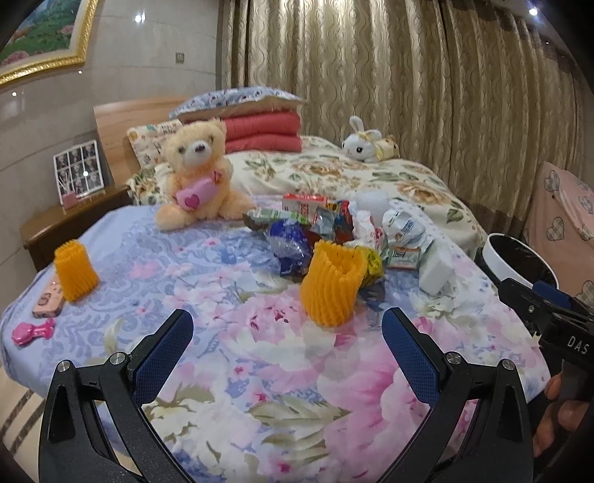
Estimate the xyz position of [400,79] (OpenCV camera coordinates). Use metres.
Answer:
(0.827, -1.181, 1.176)

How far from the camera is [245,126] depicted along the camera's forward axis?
2.890 ft

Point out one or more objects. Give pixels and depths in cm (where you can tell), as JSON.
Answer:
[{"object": "orange foam net sleeve", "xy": [332, 286]}, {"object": "blue bag", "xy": [290, 242], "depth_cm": 28.5}, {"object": "black-lined white-rimmed bin", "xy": [520, 260]}, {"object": "nightstand", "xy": [71, 219]}, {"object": "white foam block", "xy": [436, 268], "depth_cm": 23.4}, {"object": "pink phone", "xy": [46, 303]}]

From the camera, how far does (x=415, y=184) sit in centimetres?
60.6

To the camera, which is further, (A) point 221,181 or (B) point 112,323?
(A) point 221,181

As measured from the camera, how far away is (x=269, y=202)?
0.53 meters

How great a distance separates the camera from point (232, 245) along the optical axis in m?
0.36

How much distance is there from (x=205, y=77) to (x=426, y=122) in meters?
1.77

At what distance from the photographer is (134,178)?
2.895 feet

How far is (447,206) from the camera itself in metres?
0.53

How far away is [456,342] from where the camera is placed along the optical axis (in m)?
0.18

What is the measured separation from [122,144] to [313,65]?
140.9 cm

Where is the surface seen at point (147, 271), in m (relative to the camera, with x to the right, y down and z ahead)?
(-0.209, 0.041, 0.300)

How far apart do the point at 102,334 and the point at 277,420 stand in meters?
0.21

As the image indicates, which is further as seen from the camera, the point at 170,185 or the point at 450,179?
the point at 450,179

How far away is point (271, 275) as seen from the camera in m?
0.29

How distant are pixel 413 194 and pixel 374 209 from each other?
0.33 m

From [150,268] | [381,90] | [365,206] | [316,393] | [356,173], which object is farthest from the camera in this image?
[381,90]
